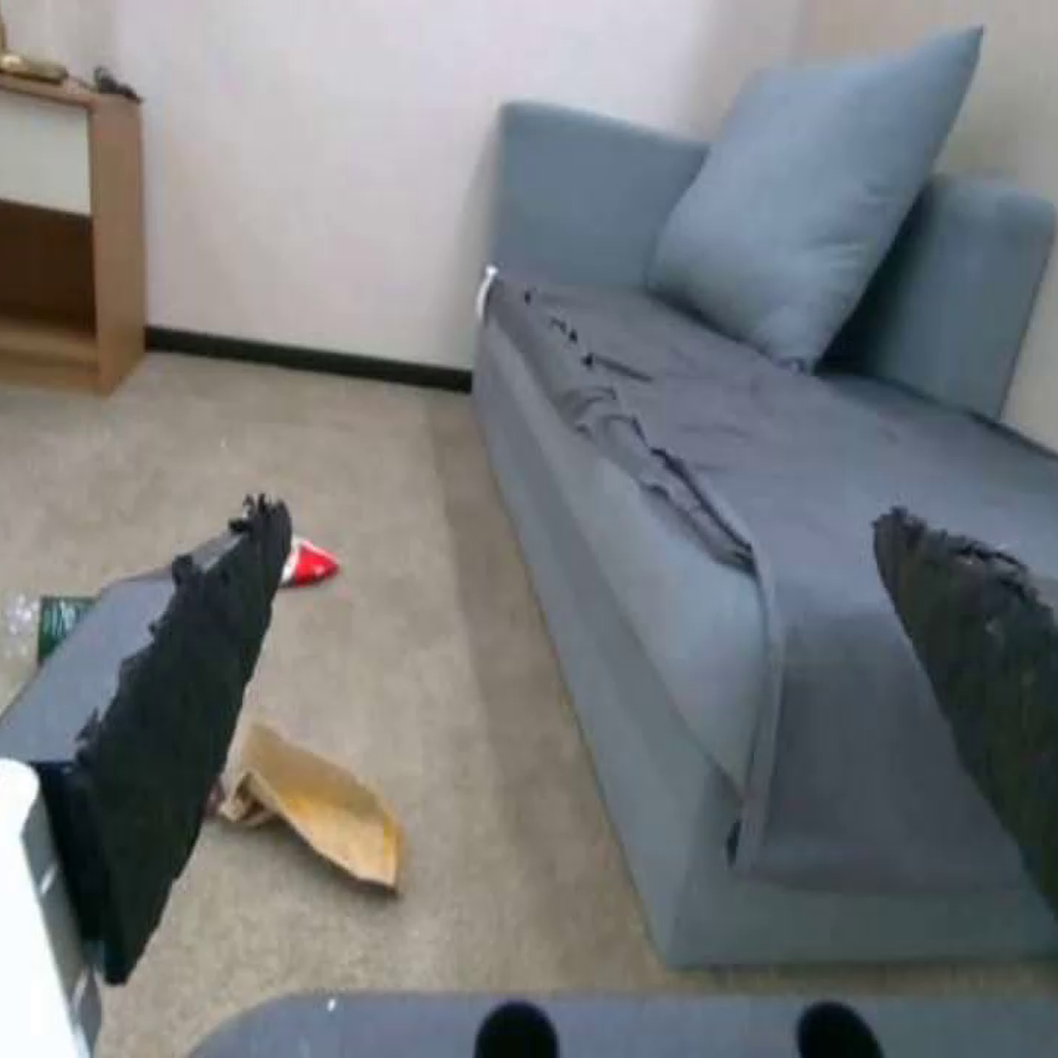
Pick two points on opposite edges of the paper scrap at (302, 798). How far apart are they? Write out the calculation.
True size: about 16.4 cm
Opposite edges: (237, 767), (401, 846)
Size in the image = sqrt((401 - 237)^2 + (846 - 767)^2) = 182 px
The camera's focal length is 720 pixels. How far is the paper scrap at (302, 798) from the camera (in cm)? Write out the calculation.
Distance = focal length * true size / size in the image = 720 * 16.4 / 182 = 64.9 cm
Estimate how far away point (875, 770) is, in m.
0.547
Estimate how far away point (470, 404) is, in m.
1.894
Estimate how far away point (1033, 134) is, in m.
1.208
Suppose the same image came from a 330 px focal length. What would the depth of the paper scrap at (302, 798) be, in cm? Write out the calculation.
Distance = focal length * true size / size in the image = 330 * 16.4 / 182 = 29.7 cm
